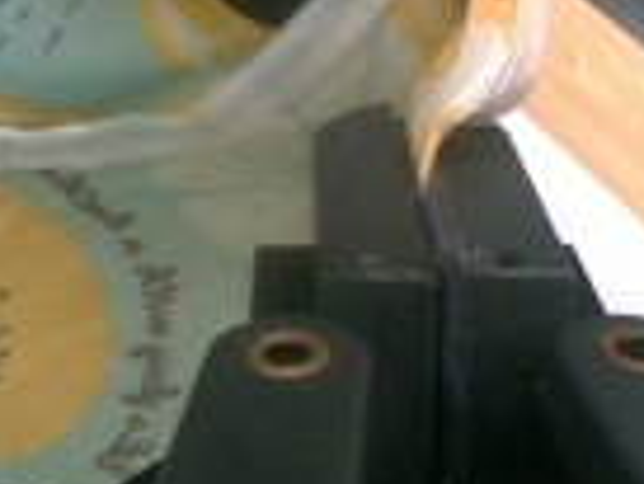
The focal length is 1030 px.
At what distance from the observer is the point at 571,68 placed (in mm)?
522

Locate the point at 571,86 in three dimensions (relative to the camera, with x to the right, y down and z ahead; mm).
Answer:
(126, -79, 514)

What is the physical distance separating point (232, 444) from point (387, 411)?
2.2 centimetres

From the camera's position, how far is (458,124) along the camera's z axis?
10.9 centimetres

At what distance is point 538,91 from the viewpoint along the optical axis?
511mm

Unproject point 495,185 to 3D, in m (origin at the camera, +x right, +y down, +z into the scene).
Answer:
(0.016, -0.005, 0.094)

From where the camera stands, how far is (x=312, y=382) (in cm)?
6.9

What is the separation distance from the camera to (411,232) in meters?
0.087

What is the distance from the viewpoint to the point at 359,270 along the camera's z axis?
81mm

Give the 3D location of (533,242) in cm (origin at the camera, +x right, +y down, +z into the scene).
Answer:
(1.7, 0.0, 8.5)

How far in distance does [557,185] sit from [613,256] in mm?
42

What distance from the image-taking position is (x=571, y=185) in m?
0.448

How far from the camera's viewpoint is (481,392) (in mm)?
82

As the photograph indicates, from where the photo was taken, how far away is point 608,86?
1.691 feet
